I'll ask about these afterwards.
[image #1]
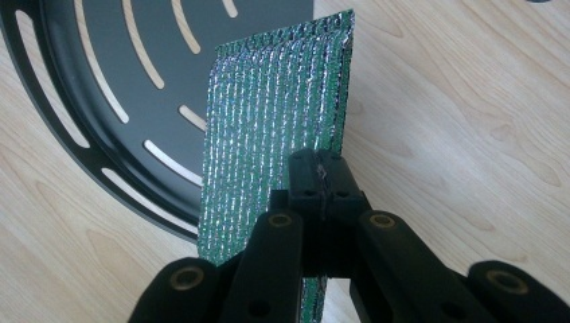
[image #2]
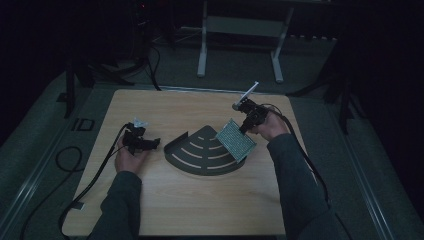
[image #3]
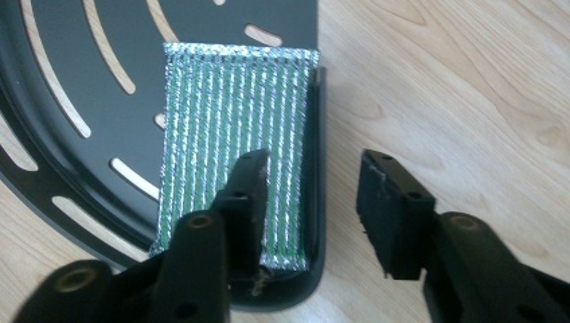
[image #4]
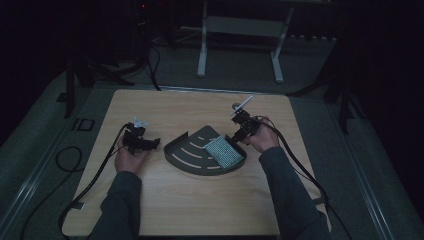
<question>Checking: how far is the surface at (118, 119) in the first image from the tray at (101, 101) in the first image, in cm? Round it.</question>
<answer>Around 2 cm.</answer>
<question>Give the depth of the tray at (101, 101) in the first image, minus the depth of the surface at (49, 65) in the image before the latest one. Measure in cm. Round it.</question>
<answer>5 cm.</answer>
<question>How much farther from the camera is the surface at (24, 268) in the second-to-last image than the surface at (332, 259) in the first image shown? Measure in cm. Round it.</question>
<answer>11 cm.</answer>
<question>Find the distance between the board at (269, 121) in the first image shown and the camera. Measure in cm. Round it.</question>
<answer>Around 15 cm.</answer>
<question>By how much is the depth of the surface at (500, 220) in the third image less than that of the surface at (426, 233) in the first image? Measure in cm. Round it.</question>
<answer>4 cm.</answer>
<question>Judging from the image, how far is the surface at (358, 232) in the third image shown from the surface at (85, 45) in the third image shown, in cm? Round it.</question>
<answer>Around 21 cm.</answer>
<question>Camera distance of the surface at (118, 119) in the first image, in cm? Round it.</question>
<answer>Around 24 cm.</answer>
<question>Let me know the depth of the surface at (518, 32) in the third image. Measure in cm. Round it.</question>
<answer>Around 18 cm.</answer>
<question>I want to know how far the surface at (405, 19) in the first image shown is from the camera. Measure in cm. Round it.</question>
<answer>Around 22 cm.</answer>
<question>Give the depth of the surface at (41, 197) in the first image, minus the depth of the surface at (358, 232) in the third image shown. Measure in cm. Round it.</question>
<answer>6 cm.</answer>
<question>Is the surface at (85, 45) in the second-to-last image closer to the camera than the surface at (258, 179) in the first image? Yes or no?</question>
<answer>No.</answer>
